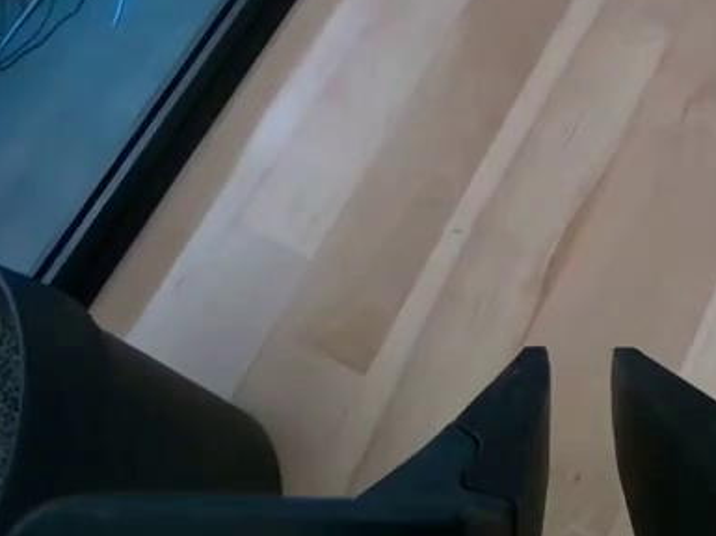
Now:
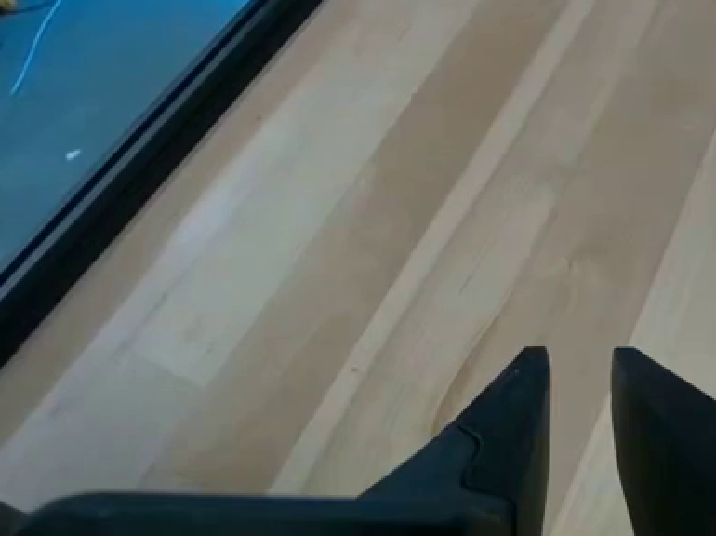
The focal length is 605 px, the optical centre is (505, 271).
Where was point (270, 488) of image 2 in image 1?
[382, 347]
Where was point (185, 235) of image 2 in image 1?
[280, 112]
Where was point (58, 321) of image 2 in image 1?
[173, 201]
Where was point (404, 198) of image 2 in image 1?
[499, 54]
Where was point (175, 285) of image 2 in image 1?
[276, 161]
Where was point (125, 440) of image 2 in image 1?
[244, 307]
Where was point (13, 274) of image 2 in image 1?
[128, 158]
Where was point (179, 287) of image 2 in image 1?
[279, 162]
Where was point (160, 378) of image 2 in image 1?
[270, 249]
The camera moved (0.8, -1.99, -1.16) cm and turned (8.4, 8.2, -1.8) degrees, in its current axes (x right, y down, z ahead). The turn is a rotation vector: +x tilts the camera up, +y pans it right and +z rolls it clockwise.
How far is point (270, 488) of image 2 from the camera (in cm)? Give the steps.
In image 1: (382, 347)
Lens distortion: small
With the camera's turn undone = (382, 347) rotated by (-8.4, -8.2, 1.8) degrees = (279, 439)
Parallax in y = 439 - 488 = -49 px
Pixels from centre = 439 - 271 = 168 px
Depth = (focal length * move down - pixels from centre * move ahead) / parallax = (605 * (-1.99) - 168 * (-1.16)) / (-49) = (-1203.95 - (-194.88)) / (-49) = -1009.07 / (-49) = 20.6 cm
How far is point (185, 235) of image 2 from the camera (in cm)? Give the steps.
In image 1: (280, 112)
Lens distortion: small
With the camera's turn undone = (280, 112) rotated by (-8.4, -8.2, 1.8) degrees = (188, 188)
Parallax in y = 188 - 235 = -47 px
Pixels from centre = 188 - 271 = -83 px
Depth = (focal length * move down - pixels from centre * move ahead) / parallax = (605 * (-1.99) - (-83) * (-1.16)) / (-47) = (-1203.95 - 96.28) / (-47) = -1300.23 / (-47) = 27.7 cm
